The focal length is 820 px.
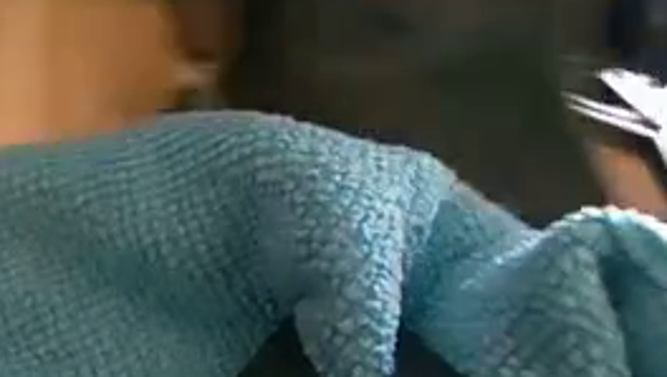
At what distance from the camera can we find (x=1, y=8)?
39.5 centimetres

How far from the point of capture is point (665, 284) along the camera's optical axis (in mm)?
97

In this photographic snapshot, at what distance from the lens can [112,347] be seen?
0.317ft

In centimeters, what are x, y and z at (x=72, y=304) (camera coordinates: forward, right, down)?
(9.9, -3.2, 1.4)

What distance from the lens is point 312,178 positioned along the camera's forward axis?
9.5cm

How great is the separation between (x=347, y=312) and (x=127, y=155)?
0.118ft

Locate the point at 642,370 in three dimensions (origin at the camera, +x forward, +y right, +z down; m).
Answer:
(0.096, 0.035, 0.021)

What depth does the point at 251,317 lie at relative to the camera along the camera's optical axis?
0.096m

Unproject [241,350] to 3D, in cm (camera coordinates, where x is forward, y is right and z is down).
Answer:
(9.6, -1.1, 1.9)

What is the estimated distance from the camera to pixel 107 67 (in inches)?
16.07

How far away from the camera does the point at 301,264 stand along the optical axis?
0.298 feet

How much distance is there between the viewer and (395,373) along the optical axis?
0.284ft

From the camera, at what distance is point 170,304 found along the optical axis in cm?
9.7

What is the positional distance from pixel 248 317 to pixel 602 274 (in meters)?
0.042
